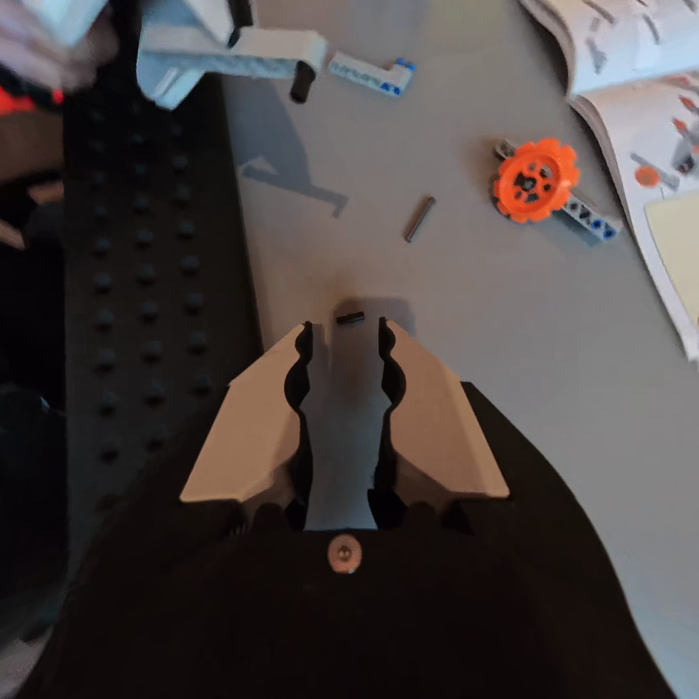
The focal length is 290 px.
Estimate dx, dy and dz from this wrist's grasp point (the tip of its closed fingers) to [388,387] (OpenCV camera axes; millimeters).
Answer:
(16, 27, -44)

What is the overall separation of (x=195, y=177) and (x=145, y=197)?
3.0 centimetres

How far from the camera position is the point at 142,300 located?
0.508 feet

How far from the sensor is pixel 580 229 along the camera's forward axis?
177 millimetres

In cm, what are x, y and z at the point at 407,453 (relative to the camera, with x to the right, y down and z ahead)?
(1.4, 2.5, 7.2)

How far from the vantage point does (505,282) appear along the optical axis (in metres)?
0.173

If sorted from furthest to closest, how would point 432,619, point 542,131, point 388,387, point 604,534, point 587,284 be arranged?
point 542,131 > point 587,284 > point 604,534 > point 388,387 > point 432,619

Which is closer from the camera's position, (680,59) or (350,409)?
(350,409)

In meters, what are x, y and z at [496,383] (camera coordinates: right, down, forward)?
(0.081, 0.019, 0.162)

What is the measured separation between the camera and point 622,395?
15.8 centimetres

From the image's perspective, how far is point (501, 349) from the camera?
16.5cm

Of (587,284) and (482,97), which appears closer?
(587,284)

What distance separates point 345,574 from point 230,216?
18.2cm

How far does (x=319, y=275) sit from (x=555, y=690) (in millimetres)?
172

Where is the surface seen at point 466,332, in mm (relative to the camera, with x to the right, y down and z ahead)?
(67, -9, 168)

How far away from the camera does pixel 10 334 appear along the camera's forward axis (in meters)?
0.175

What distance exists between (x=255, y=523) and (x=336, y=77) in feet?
0.883

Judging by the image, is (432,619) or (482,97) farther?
(482,97)

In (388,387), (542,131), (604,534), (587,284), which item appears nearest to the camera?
(388,387)

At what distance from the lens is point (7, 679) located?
9.98 inches

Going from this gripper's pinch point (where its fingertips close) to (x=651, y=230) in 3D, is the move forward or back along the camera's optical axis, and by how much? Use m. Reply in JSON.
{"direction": "forward", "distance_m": 0.019}

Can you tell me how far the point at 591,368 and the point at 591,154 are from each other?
13.9cm

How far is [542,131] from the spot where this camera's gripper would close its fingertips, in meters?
0.186

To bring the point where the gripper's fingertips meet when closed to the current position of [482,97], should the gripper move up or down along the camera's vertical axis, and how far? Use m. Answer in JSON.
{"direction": "up", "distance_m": 0.157}

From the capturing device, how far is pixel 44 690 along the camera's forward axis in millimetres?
40

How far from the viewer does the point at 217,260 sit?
6.31 inches

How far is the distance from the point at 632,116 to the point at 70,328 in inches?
13.62
